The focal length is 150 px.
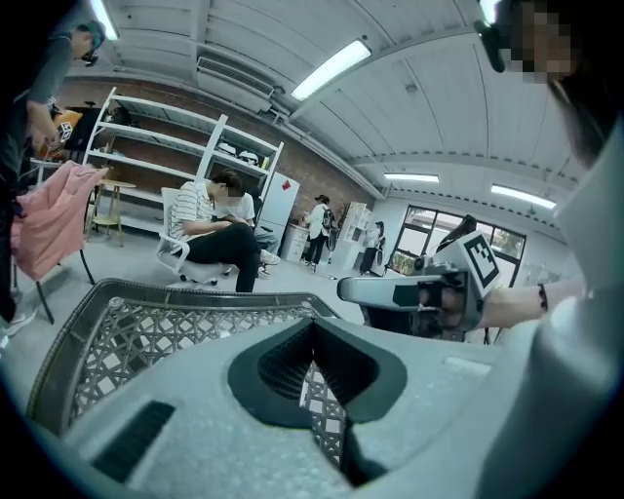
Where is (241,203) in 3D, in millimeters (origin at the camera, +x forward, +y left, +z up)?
(1450, 757, 460)

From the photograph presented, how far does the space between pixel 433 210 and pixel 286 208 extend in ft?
13.757

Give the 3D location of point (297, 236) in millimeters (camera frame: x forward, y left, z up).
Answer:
(2946, 293, 199)

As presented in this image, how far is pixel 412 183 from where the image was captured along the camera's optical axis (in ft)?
11.053

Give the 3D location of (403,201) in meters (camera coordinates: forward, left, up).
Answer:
(4.206, -2.922, 1.452)

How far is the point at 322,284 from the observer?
244.4 centimetres

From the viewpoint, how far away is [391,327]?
0.440 feet

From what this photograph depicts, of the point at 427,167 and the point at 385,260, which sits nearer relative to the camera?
the point at 427,167

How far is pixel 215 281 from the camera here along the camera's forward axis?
131.6 cm

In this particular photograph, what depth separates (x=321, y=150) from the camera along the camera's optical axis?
2.850m

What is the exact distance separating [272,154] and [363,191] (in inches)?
123.01

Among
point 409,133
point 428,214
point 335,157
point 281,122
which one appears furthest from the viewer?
point 428,214

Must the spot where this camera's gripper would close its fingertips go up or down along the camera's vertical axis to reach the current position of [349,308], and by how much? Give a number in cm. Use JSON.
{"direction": "down", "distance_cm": 80.7}

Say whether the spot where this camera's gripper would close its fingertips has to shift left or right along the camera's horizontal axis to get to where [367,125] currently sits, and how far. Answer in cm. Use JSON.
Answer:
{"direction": "right", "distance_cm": 94.3}

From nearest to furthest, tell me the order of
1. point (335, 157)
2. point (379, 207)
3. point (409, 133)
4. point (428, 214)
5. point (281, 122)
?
1. point (409, 133)
2. point (281, 122)
3. point (335, 157)
4. point (428, 214)
5. point (379, 207)

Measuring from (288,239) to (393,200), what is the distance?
12.375 feet

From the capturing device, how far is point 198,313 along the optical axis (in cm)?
24.7

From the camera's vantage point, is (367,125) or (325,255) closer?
(367,125)

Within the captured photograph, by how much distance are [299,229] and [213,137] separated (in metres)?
2.123

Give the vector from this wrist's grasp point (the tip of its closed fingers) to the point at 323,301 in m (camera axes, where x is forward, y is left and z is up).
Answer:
(0.380, -0.029, -0.139)

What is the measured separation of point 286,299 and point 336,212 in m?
3.811

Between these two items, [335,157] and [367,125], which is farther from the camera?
[335,157]

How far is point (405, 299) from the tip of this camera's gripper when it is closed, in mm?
77

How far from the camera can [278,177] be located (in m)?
2.250

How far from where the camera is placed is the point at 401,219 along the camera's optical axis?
4228mm

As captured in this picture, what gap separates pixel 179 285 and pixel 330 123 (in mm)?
3348

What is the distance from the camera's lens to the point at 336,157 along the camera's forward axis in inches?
115.24
